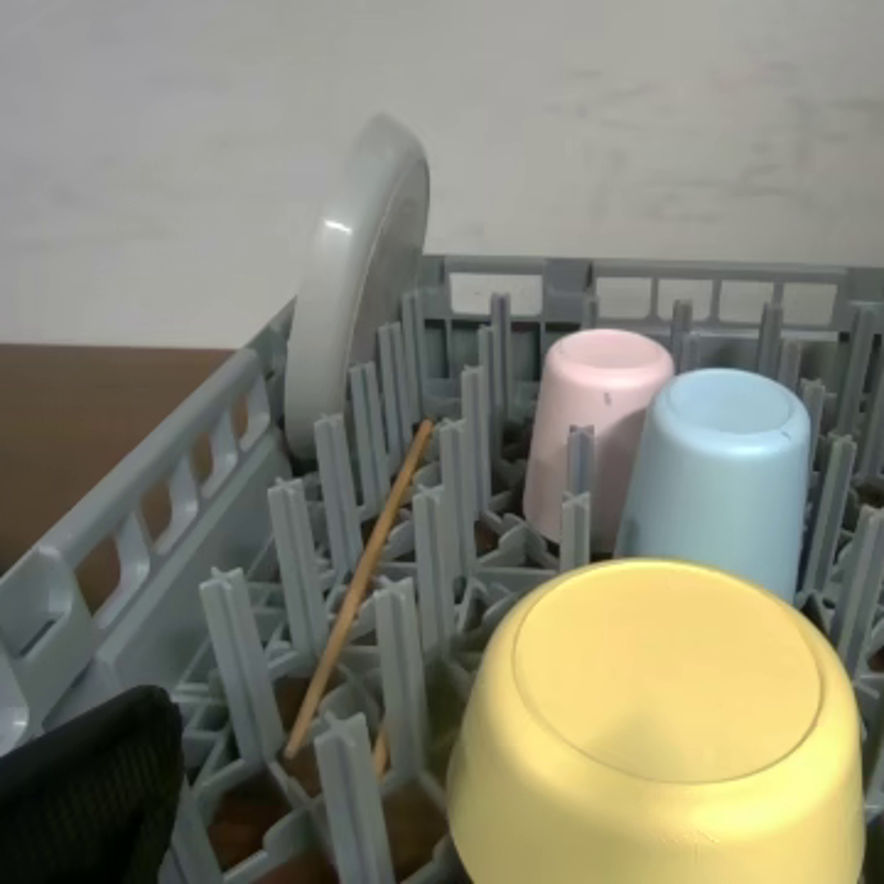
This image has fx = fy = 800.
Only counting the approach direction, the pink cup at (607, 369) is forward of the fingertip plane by 25.2 cm.
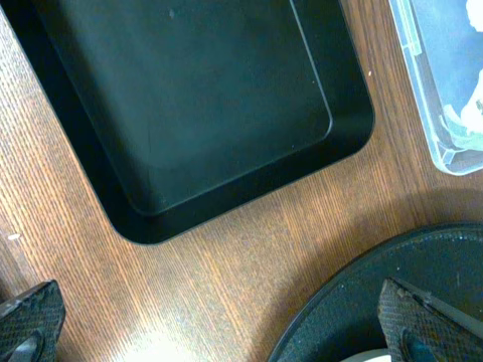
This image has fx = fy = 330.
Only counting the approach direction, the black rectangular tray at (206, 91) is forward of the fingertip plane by 17.2 cm.
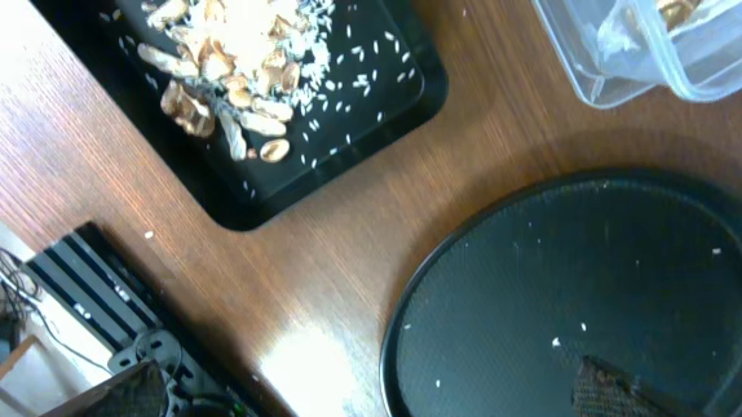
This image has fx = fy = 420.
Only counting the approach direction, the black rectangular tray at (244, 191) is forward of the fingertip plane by 23.8 cm.
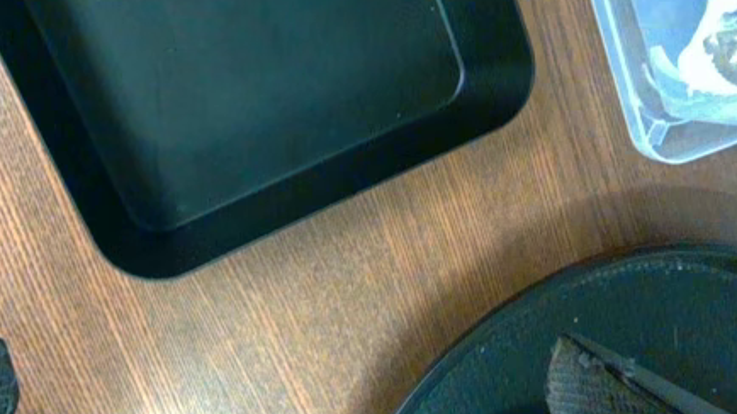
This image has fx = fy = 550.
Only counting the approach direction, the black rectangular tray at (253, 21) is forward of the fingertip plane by 17.4 cm.
